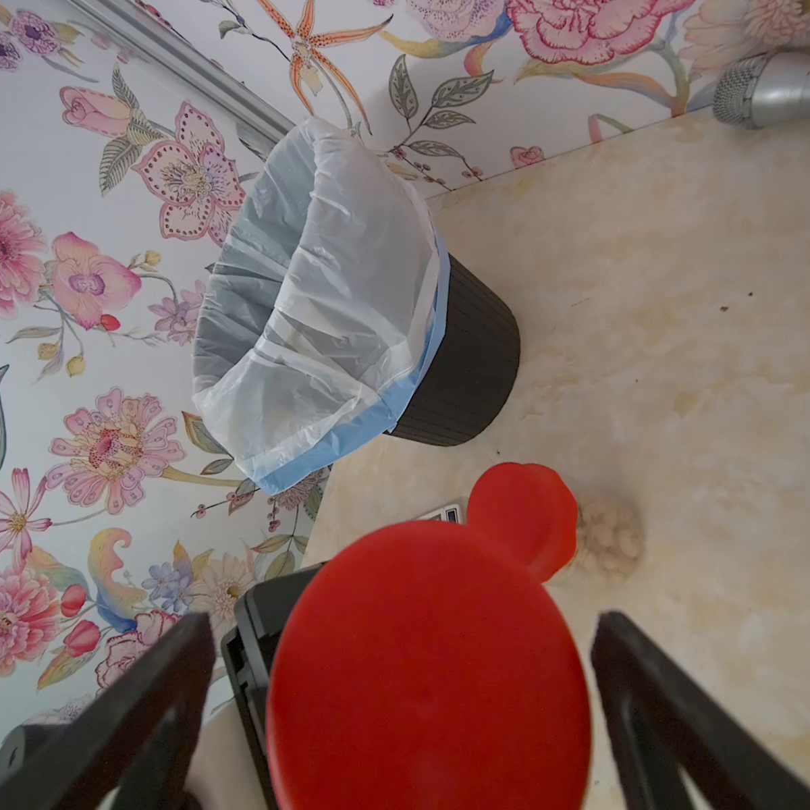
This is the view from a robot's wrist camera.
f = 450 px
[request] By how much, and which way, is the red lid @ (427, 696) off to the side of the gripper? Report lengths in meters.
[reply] 0.004 to the right
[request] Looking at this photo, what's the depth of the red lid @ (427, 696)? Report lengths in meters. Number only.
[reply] 0.085
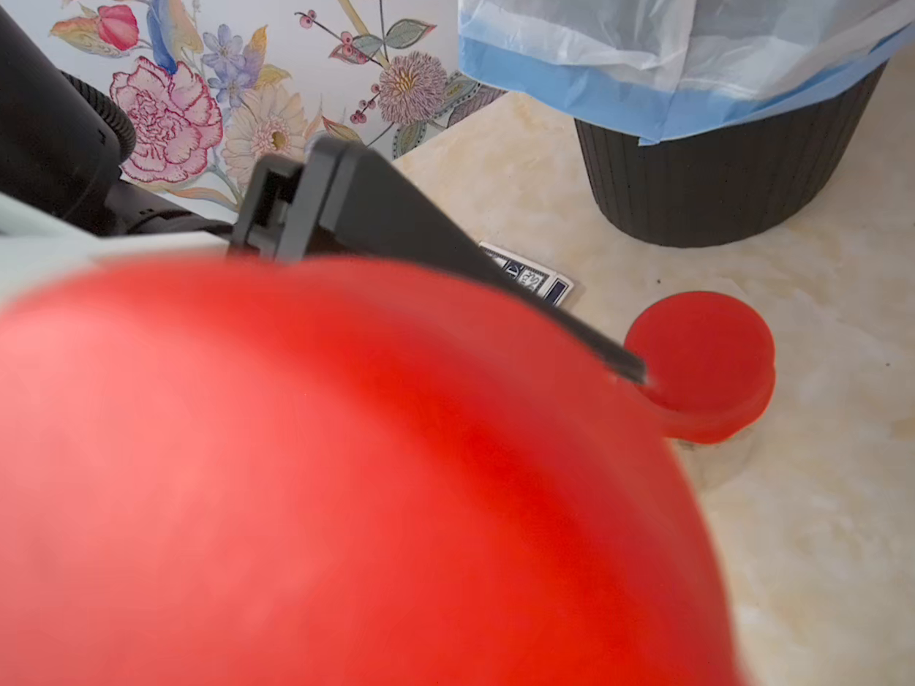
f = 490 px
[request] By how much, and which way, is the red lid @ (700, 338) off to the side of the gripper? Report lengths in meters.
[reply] 0.149 to the right
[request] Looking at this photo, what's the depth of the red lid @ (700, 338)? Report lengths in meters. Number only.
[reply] 0.245
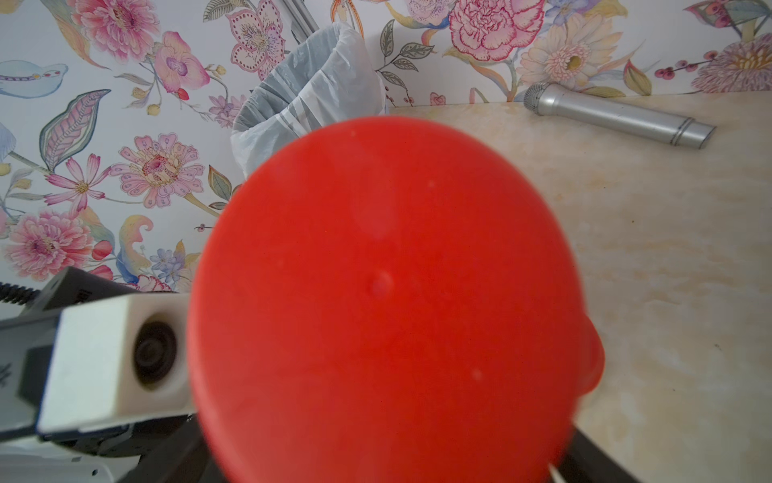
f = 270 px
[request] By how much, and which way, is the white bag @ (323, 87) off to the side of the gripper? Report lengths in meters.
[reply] 0.072 to the left
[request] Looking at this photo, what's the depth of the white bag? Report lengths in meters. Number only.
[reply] 0.342
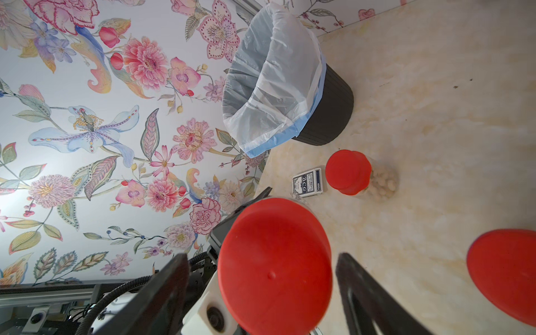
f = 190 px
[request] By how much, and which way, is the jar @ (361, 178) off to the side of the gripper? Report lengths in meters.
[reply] 0.154 to the right
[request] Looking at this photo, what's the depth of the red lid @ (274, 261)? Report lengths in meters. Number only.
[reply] 0.096
